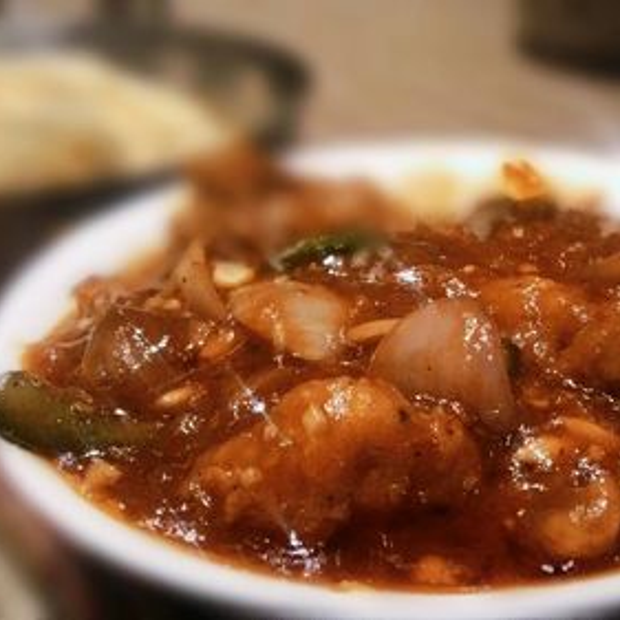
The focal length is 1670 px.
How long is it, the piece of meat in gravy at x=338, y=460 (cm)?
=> 4.6cm.
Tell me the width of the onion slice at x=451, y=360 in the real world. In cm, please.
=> 2.2cm.
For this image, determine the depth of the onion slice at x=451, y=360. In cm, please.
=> 26.8cm.
